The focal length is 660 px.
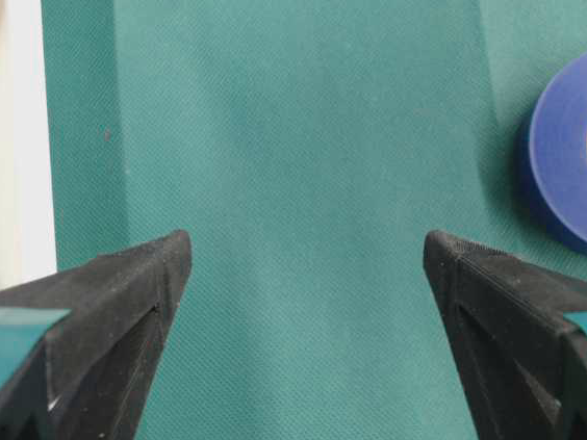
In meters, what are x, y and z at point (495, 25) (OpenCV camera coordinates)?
(0.076, -0.073, 0.248)

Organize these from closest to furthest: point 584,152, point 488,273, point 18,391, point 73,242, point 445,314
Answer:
point 18,391, point 488,273, point 445,314, point 584,152, point 73,242

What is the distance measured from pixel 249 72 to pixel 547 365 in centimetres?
18.1

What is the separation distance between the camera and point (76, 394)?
129 millimetres

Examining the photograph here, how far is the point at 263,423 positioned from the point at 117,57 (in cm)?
14.7

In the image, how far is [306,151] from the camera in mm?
244

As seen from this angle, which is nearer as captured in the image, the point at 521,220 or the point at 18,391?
the point at 18,391

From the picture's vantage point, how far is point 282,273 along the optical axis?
237 mm

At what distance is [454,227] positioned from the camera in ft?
0.777

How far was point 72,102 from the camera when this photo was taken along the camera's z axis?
25.2 cm

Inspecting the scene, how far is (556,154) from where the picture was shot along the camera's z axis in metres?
0.221

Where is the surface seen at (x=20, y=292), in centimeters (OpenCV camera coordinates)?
(-4.7, 1.3, 11.4)

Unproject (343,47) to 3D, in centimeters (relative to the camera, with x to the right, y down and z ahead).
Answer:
(1.9, -6.5, 25.0)

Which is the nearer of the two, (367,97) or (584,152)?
(584,152)

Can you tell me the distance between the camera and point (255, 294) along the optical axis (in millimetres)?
236

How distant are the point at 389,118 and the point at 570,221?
0.237 ft

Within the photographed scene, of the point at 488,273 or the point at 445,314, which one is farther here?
the point at 445,314

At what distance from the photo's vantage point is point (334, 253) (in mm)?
237

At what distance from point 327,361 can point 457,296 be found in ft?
0.328

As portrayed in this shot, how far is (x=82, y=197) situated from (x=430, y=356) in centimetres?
13.8

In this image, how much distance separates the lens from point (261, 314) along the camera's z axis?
0.235m

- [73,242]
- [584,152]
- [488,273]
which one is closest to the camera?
[488,273]

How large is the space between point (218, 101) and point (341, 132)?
0.048 meters
